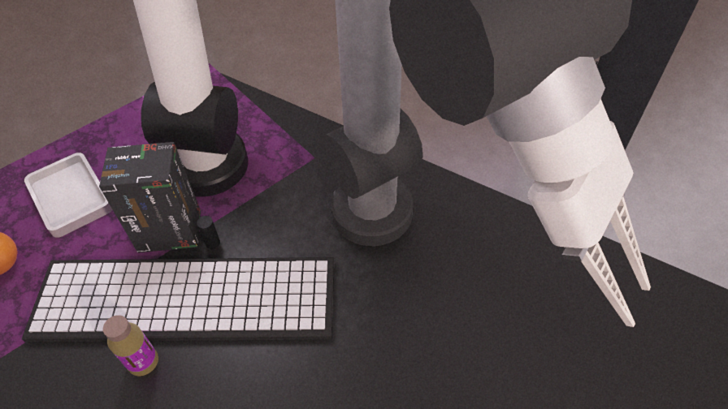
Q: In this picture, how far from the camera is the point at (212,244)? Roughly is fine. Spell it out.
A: ninety-two centimetres
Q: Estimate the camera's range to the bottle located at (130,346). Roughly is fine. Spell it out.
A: seventy-five centimetres
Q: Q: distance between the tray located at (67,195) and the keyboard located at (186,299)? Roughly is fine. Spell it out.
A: thirty-two centimetres
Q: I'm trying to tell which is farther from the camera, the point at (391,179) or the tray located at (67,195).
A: the tray located at (67,195)
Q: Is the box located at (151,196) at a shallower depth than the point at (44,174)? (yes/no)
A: yes
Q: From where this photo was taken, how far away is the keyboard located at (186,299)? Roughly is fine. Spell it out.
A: eighty-six centimetres
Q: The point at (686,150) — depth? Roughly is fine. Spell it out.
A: two hundred thirty-one centimetres
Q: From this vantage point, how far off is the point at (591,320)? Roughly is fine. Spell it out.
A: eighty-five centimetres
